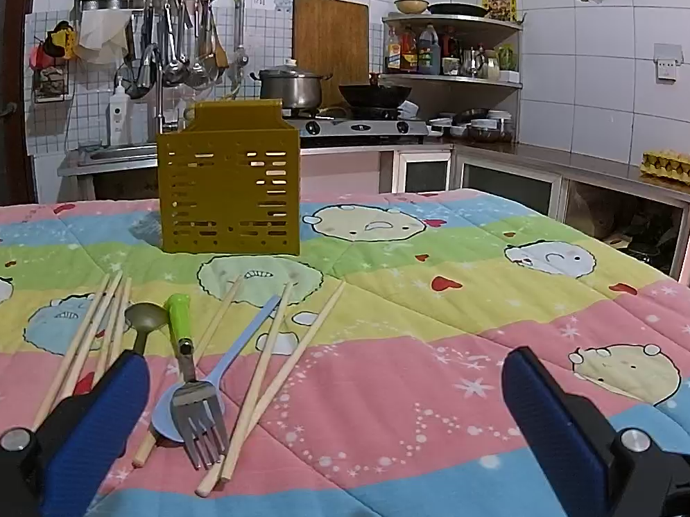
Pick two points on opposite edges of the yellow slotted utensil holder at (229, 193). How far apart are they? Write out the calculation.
Real size ≈ 15.2 cm
Edges: (157, 177), (299, 177)
Apparent size = 299 - 157 = 142 px
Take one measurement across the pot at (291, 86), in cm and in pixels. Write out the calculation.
Real size ≈ 25.7 cm
Edges: (259, 73), (321, 97)
Apparent size = √((321 - 259)² + (97 - 73)²) = 66 px
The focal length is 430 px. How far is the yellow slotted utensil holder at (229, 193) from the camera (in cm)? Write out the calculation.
Distance = focal length · real size / apparent size = 430 · 15.2 / 142 = 46.0 cm
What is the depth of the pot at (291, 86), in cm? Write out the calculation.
Distance = focal length · real size / apparent size = 430 · 25.7 / 66 = 167.4 cm
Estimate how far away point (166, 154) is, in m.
0.425
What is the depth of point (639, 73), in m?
1.432
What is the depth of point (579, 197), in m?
1.350
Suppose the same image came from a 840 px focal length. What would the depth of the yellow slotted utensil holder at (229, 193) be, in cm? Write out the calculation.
Distance = focal length · real size / apparent size = 840 · 15.2 / 142 = 89.9 cm
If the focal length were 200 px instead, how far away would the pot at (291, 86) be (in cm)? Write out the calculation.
Distance = focal length · real size / apparent size = 200 · 25.7 / 66 = 77.9 cm
